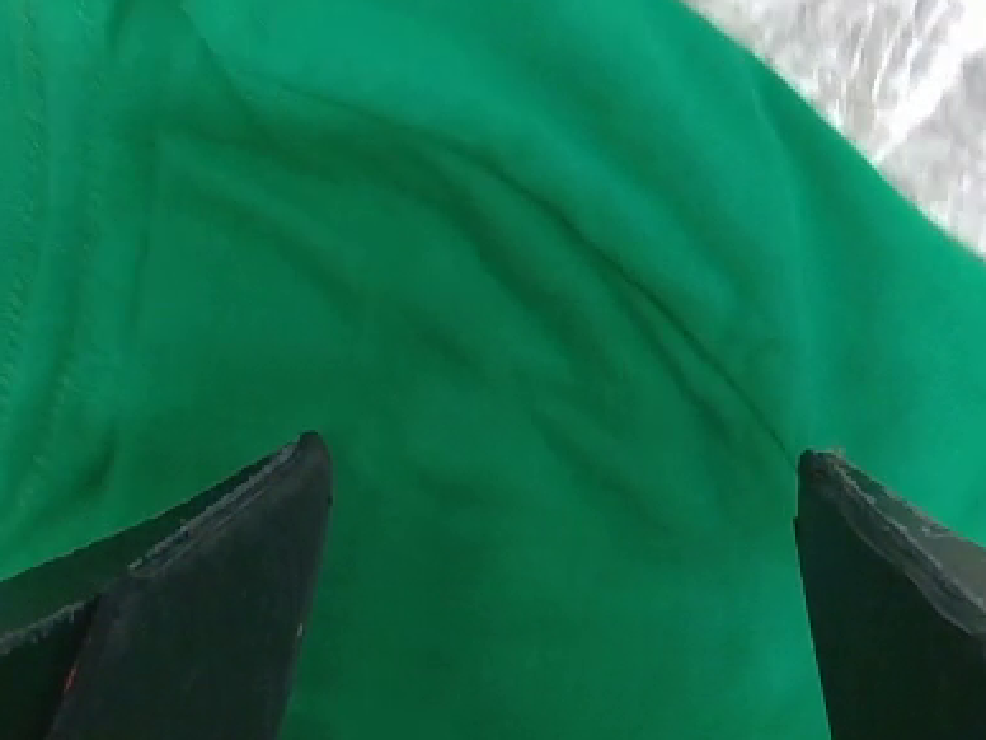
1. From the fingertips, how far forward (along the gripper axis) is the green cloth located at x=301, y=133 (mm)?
Roughly 35 mm ahead of the tips.
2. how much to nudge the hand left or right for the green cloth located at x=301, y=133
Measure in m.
Looks like 0.038 m to the left.
